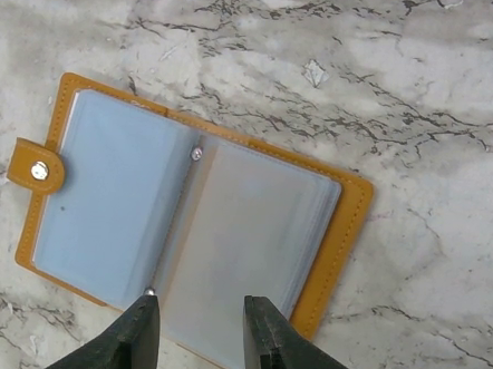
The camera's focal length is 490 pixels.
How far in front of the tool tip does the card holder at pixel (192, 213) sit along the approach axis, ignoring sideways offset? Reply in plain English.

Along the gripper's pointing direction, the card holder at pixel (192, 213) lies ahead of the fingertips by 6.8 cm.

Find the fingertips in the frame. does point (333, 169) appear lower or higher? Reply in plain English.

Point (333, 169) is higher in the frame.

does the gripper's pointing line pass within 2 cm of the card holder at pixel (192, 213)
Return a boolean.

false

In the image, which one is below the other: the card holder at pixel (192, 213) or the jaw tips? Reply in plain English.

The jaw tips appear below the card holder at pixel (192, 213) in the image.

